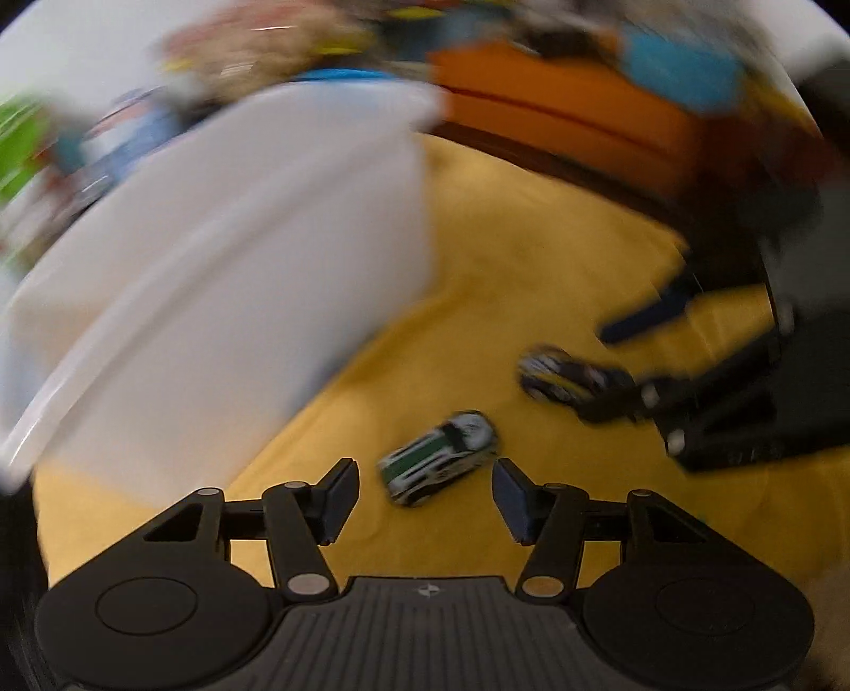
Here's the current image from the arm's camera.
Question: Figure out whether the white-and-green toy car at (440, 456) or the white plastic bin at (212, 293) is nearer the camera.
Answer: white plastic bin

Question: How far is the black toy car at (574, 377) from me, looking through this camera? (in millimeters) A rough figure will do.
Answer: 194

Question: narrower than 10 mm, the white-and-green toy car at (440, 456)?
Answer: nope

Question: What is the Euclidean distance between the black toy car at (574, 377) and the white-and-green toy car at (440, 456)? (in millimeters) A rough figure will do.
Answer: 79

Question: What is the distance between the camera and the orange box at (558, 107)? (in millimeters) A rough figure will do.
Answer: 320

